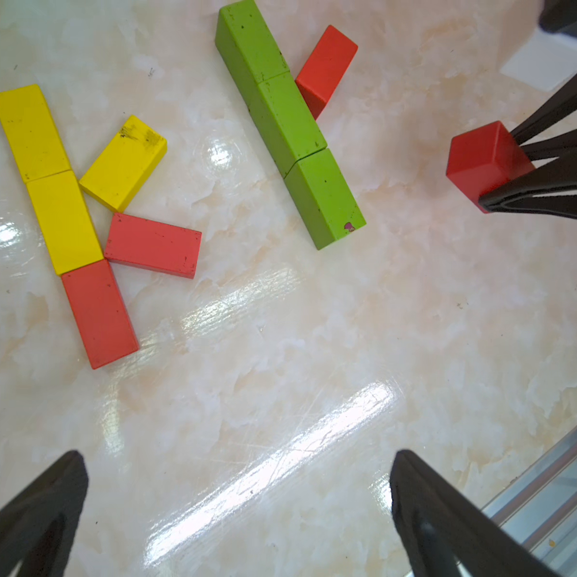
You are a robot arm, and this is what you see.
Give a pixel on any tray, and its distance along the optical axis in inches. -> I can't tell, because I don't see any tray.
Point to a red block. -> (152, 244)
